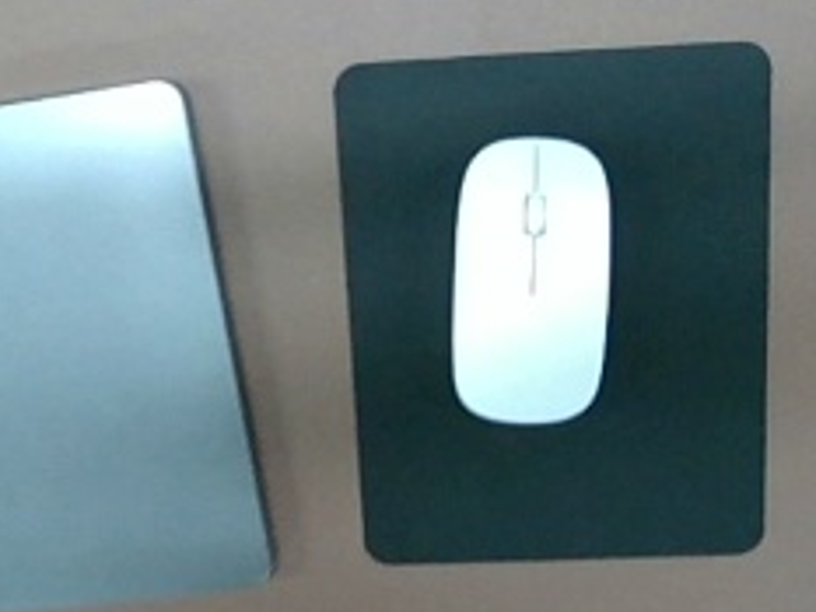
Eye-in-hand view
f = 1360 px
Operator: What's the grasp width for the mouse? Roughly is fine.
Robot: Looks like 6 cm.
Operator: What is the true length of the mouse, not its size in pixels? Roughly is fine.
Robot: close to 11 cm
Operator: Looking at this photo, what's the depth of the mouse? Roughly is fine.
Robot: It's 51 cm away.
